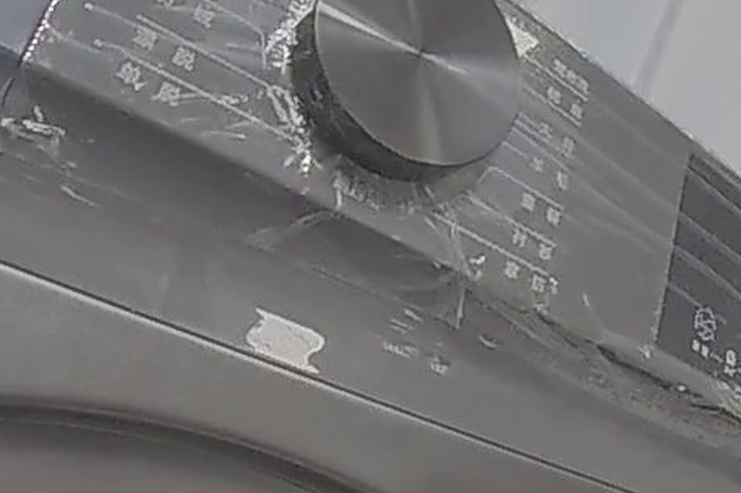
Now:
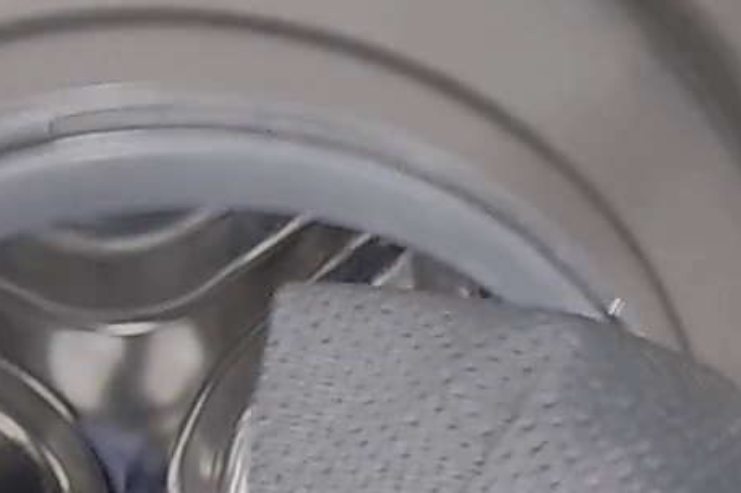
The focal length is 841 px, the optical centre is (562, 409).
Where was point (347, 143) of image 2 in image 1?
out of view
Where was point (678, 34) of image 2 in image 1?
out of view
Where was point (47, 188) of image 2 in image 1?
out of view
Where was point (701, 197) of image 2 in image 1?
out of view
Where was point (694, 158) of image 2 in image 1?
out of view
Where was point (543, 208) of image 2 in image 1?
out of view
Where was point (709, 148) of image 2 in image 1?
out of view
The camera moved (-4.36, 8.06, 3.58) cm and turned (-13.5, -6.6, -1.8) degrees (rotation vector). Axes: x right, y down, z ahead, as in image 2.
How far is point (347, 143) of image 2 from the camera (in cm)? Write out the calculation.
Match in image 1: out of view, so can't triangulate
Depth: about 18.1 cm
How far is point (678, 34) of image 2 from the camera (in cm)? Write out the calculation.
Match in image 1: out of view, so can't triangulate
Depth: about 21.3 cm
